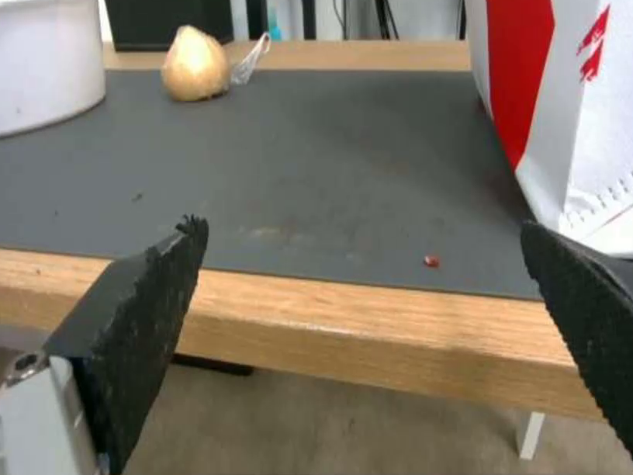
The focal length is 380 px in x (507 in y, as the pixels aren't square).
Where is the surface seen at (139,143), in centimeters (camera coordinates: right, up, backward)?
(-17.5, 7.0, -38.2)

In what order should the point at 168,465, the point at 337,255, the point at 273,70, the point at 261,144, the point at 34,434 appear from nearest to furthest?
the point at 34,434 < the point at 337,255 < the point at 261,144 < the point at 273,70 < the point at 168,465

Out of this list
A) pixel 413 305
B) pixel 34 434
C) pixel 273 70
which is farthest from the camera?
pixel 273 70

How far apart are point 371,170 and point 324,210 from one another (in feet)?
0.209

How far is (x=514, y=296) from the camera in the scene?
0.197 m

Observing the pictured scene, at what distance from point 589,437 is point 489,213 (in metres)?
1.045

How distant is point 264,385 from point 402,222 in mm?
1041

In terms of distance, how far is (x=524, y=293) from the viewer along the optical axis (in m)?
0.198

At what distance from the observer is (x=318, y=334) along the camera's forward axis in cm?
19.0

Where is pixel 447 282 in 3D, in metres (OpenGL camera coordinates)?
(0.074, -0.019, -0.210)

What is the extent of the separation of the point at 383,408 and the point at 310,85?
834mm

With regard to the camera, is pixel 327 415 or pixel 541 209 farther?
pixel 327 415

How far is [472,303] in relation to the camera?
0.196 metres

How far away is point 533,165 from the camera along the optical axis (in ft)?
0.728

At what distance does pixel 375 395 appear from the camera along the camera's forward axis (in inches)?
44.96

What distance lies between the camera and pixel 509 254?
0.738 ft

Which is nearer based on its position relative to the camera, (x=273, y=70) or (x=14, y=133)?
(x=14, y=133)

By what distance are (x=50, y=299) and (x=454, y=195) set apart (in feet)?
0.872

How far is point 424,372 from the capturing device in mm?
183

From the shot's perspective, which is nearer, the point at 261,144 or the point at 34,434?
the point at 34,434

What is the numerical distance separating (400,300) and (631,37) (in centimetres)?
14.5

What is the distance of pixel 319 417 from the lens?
3.645 ft

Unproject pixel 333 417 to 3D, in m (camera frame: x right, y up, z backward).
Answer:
(0.053, -0.393, -1.106)
